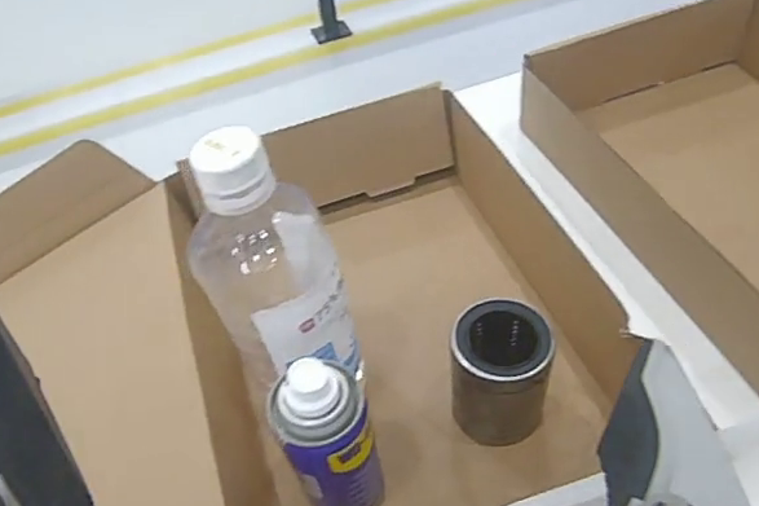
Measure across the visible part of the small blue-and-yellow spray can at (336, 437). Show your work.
Real span ≈ 4.1 cm
Endpoints: (282, 448), (371, 430)
Apparent span = √((371 - 282)² + (448 - 430)²) = 91 px
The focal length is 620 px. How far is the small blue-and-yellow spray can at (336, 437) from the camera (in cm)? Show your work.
Depth = focal length · real span / apparent span = 620 · 4.1 / 91 = 27.9 cm
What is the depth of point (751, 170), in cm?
44.0
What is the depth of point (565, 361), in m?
0.37
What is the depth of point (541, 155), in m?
0.49
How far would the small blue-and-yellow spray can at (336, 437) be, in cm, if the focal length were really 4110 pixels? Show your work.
Depth = focal length · real span / apparent span = 4110 · 4.1 / 91 = 185.2 cm
